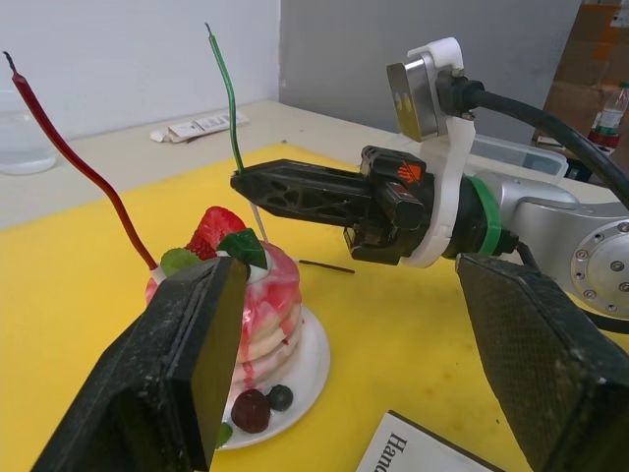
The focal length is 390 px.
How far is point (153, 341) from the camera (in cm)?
6.2
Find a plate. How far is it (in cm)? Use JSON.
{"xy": [307, 378], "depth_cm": 22.3}
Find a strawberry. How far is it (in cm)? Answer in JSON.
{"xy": [219, 221], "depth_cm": 22.0}
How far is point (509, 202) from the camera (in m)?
0.22
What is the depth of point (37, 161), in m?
0.51
